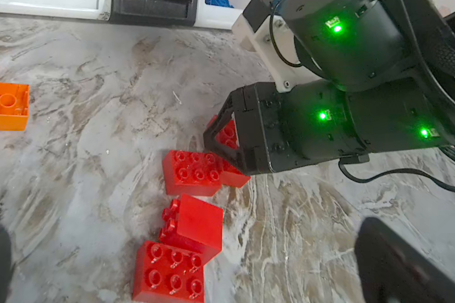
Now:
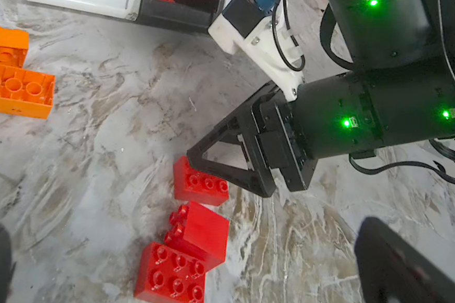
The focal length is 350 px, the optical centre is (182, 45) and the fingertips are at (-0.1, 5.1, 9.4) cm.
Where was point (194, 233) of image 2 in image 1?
[188, 227]
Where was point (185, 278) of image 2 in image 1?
[182, 273]
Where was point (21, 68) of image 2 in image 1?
out of view
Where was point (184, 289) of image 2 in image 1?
[182, 284]
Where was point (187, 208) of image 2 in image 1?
[179, 202]
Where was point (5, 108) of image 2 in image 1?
out of view
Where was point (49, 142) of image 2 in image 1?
[29, 153]
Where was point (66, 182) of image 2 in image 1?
[50, 192]
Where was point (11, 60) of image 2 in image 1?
out of view
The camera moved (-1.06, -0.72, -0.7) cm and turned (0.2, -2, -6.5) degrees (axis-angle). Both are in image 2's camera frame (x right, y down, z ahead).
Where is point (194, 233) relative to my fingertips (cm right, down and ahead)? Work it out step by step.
Match in image 1: (188, 227)
Lens distortion: small, but non-square pixels can throw off triangulation
Estimated depth ≈ 27.4 cm
Right of the camera ≈ 0.9 cm
Down from the camera ≈ 13.7 cm
Offset = (right, down, depth) − fingertips = (0.9, 13.7, 27.4) − (-0.1, 5.1, 9.4) = (1.0, 8.6, 18.0) cm
Between the fingers? no
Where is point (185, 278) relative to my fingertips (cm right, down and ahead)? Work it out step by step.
Match in image 1: (182, 273)
Lens distortion: small, but non-square pixels can throw off triangulation
Estimated depth ≈ 26.1 cm
Right of the camera ≈ 0.2 cm
Down from the camera ≈ 16.2 cm
Offset = (right, down, depth) − fingertips = (0.2, 16.2, 26.1) − (-0.1, 5.1, 9.4) = (0.3, 11.1, 16.7) cm
Between the fingers? no
